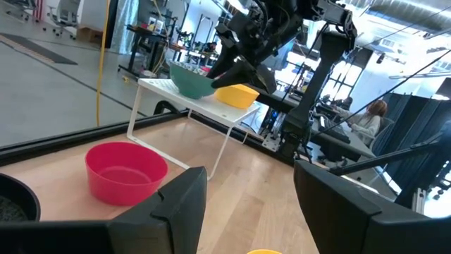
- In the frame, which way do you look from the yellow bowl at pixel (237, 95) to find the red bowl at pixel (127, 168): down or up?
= down
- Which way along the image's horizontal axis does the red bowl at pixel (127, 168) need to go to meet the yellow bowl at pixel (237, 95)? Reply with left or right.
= right
